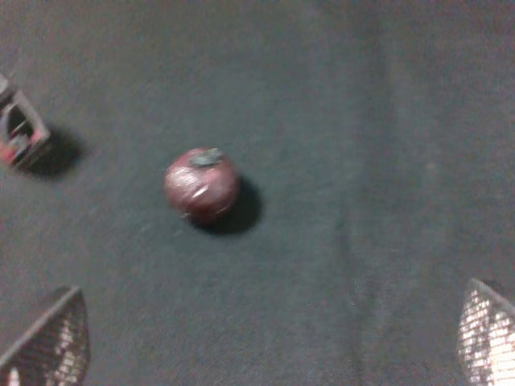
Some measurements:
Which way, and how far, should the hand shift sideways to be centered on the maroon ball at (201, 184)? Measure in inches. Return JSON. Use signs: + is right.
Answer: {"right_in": -1.8}
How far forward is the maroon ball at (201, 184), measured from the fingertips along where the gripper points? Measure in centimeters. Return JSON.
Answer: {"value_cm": 24.4}
